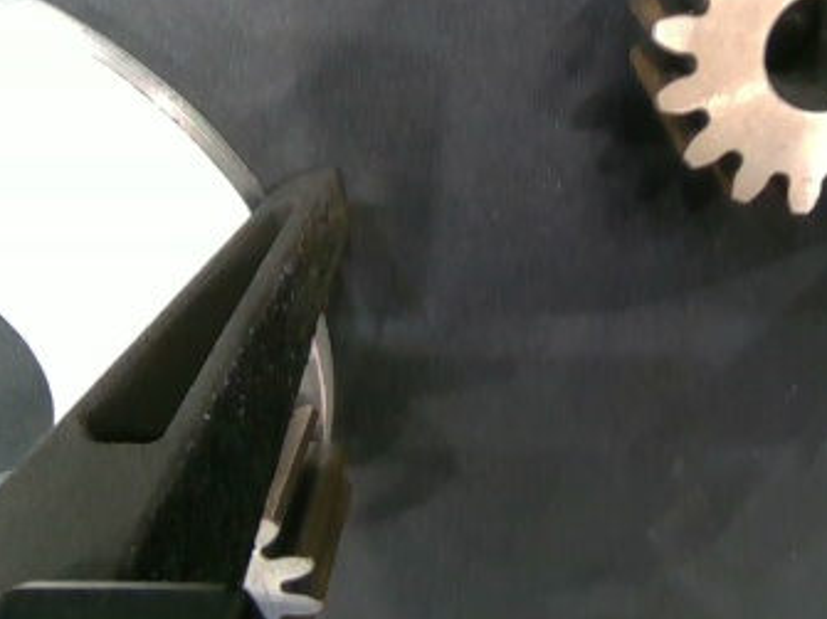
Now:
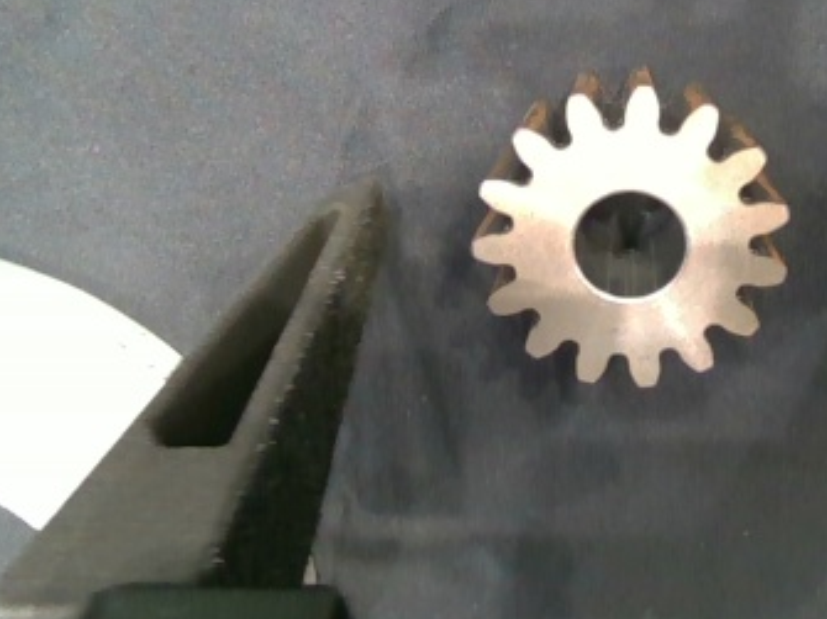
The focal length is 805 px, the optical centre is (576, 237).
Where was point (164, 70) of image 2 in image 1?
out of view
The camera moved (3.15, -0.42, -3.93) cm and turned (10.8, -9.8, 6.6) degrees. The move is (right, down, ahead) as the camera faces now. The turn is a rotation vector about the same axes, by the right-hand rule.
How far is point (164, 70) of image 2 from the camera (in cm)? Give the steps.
In image 1: out of view, so can't triangulate
Depth ≈ 12.7 cm
